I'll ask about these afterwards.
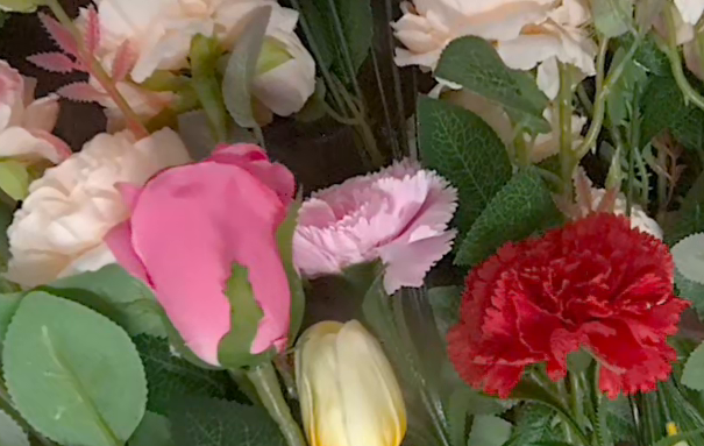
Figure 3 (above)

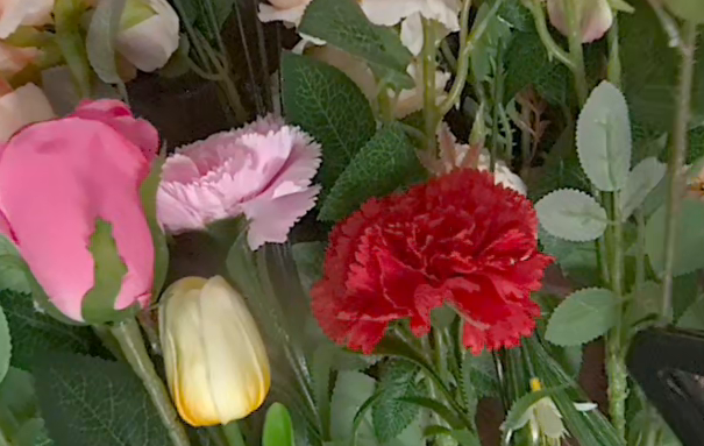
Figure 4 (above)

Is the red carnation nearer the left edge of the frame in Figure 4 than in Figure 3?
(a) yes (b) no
a
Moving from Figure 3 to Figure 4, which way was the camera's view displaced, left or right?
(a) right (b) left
a
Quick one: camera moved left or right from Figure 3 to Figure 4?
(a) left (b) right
b
